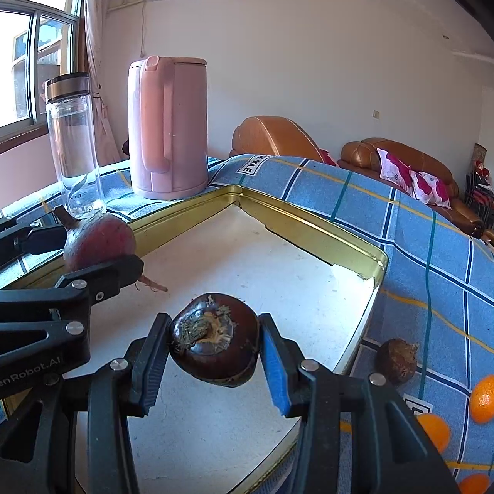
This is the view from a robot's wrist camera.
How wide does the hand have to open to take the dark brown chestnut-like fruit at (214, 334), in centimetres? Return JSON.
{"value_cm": 4.0}

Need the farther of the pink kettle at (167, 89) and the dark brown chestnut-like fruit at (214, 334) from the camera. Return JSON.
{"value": "pink kettle"}

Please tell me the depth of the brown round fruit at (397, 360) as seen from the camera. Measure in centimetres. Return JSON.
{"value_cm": 12.2}

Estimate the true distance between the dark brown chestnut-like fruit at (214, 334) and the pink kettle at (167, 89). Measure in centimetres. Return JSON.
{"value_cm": 28.0}

